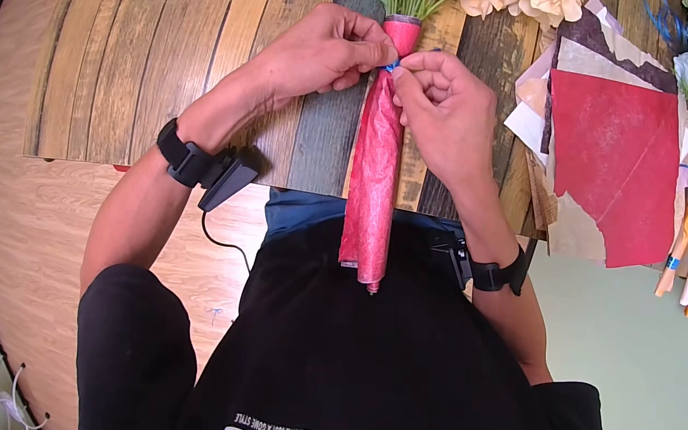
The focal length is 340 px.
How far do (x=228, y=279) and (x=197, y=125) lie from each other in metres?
0.963

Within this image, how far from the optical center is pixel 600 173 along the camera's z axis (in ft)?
1.062

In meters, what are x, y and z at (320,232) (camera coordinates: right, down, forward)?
(-0.033, 0.024, 0.483)

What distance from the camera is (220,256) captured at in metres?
1.098

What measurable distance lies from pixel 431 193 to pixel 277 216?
26.9cm

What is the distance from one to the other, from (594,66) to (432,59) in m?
0.222

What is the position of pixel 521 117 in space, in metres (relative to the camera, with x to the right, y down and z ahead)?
(0.182, -0.109, 0.313)

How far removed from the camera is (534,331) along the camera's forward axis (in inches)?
12.27

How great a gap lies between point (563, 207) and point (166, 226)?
0.421 m

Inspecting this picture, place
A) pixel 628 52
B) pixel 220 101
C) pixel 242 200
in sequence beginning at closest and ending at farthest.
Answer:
pixel 220 101
pixel 628 52
pixel 242 200

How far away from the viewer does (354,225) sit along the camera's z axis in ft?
1.132

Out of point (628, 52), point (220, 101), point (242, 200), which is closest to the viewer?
point (220, 101)

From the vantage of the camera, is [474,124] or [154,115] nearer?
[474,124]

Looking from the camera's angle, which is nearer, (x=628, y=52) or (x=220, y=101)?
(x=220, y=101)

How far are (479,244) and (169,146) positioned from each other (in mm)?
284

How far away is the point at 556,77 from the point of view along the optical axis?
11.58 inches

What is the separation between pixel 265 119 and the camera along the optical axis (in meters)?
0.321

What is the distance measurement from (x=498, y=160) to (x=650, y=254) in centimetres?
31.2

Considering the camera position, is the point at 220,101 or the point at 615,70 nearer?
the point at 220,101

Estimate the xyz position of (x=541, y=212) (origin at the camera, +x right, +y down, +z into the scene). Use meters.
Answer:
(0.220, -0.007, 0.334)

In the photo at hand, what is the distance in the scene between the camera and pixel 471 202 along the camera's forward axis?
0.895 ft

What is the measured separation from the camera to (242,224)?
1075 mm

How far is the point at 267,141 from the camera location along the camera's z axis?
326mm
